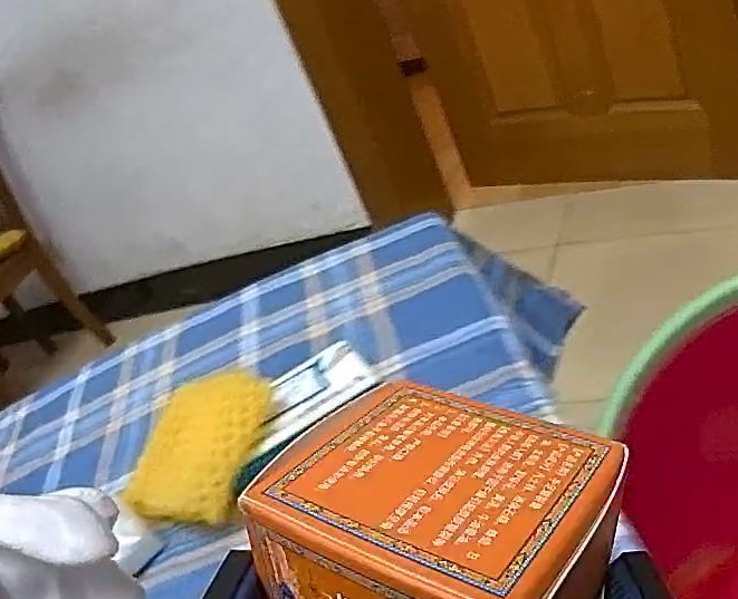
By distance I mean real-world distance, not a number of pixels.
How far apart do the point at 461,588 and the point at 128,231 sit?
192.5cm

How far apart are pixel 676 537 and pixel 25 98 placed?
1871 mm

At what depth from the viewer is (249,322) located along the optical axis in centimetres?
47.1

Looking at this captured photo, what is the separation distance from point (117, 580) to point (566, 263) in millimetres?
1331

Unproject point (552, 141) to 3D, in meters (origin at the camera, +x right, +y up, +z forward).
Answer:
(0.438, 0.396, 1.625)

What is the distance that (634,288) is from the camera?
124.7 centimetres

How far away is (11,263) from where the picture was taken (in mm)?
1725

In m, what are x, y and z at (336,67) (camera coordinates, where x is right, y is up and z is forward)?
(-0.074, 0.480, 1.372)

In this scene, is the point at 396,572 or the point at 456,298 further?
the point at 456,298

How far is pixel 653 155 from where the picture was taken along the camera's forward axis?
4.898 feet

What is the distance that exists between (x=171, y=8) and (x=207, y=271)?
72.7cm

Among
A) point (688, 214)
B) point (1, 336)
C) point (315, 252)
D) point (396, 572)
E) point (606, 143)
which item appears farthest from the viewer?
point (1, 336)

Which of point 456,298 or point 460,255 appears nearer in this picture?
point 456,298

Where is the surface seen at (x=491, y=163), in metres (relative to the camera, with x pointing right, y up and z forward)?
(0.312, 0.358, 1.756)

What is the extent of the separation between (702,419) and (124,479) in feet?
1.076

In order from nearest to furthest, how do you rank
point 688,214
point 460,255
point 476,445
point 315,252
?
point 476,445
point 460,255
point 688,214
point 315,252

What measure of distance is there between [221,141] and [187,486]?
139.8cm

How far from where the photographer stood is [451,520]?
0.294 feet

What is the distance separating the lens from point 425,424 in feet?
0.372

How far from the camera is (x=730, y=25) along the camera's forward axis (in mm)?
1208

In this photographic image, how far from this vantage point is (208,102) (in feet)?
5.021

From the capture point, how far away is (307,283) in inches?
19.09
